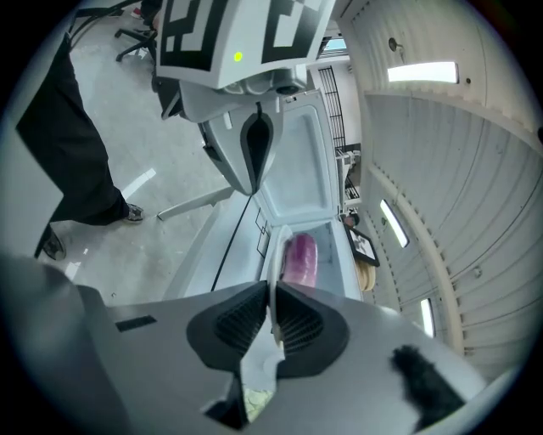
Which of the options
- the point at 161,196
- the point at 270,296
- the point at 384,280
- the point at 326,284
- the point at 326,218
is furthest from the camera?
the point at 384,280

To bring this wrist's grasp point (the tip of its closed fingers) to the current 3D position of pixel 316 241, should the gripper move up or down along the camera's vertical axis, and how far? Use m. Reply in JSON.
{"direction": "down", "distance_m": 0.047}

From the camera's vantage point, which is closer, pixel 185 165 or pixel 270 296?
pixel 270 296

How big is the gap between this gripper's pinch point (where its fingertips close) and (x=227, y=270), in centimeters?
17.7

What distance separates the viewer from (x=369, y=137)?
8.154 feet

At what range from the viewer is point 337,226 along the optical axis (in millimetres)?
367

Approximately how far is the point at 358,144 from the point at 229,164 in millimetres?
5566

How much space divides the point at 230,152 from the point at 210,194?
1.401ft

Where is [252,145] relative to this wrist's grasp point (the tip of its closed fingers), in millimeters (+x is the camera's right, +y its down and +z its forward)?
(-20, -140, 41)

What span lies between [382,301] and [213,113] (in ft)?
15.543

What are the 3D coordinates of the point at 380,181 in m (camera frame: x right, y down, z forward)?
(2.491, -0.811, 2.494)

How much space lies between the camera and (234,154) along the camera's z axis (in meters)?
0.109

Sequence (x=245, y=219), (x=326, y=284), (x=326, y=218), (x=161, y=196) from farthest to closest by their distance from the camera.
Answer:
1. (x=161, y=196)
2. (x=326, y=284)
3. (x=326, y=218)
4. (x=245, y=219)

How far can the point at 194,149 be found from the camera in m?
1.026

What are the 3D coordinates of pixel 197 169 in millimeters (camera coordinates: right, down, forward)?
(-705, -426, 1052)

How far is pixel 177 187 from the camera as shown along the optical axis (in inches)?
34.08

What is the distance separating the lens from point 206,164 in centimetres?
115.8

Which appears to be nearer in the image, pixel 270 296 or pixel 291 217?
pixel 270 296

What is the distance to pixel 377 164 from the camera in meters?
2.640

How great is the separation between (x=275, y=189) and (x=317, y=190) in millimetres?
126

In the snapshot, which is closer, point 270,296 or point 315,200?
point 270,296

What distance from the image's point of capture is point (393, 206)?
220.8cm

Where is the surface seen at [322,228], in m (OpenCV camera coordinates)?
(0.166, 0.044, 0.427)

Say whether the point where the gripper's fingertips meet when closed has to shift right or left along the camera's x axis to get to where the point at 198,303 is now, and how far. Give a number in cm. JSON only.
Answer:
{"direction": "left", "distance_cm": 3.6}

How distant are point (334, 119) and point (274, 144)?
5324 mm

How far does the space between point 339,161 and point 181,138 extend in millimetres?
2994

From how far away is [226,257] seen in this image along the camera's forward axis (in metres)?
0.252
